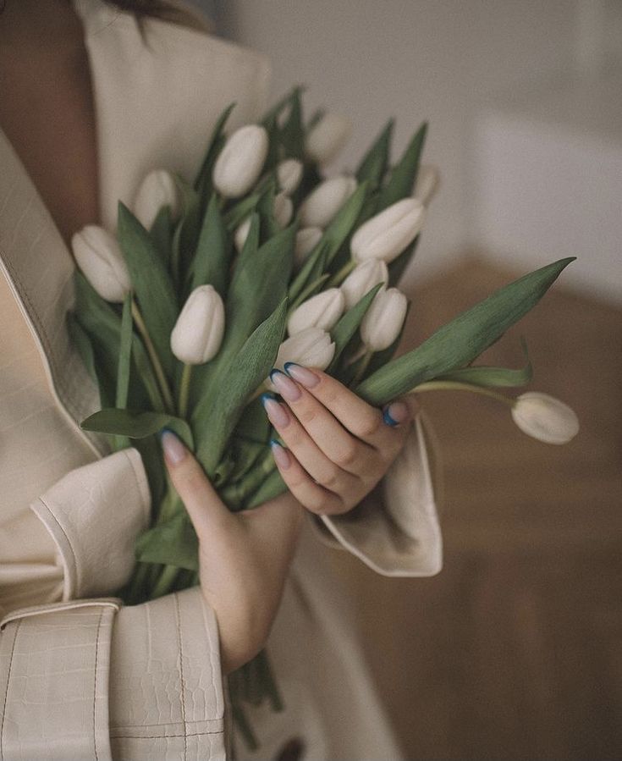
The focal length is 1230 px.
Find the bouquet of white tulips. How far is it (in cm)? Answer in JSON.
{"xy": [269, 309], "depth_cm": 79.5}
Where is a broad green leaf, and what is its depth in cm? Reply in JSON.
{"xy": [462, 337], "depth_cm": 76.2}
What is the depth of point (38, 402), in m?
0.777
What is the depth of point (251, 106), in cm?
92.7
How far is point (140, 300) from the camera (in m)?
0.793
